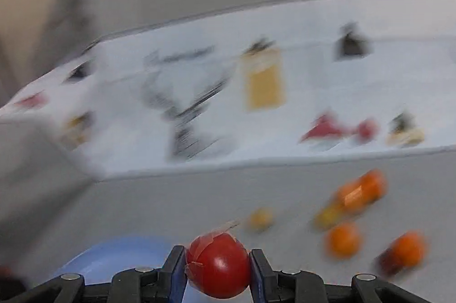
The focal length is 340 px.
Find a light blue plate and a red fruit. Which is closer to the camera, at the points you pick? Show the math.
Light blue plate: pixel (112, 256), depth ≈ 40.2 cm
Red fruit: pixel (218, 262), depth ≈ 13.0 cm
Depths: 13.0 < 40.2
Closer to the camera: red fruit
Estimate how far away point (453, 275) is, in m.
0.28
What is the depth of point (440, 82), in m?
0.48
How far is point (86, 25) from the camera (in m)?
0.63
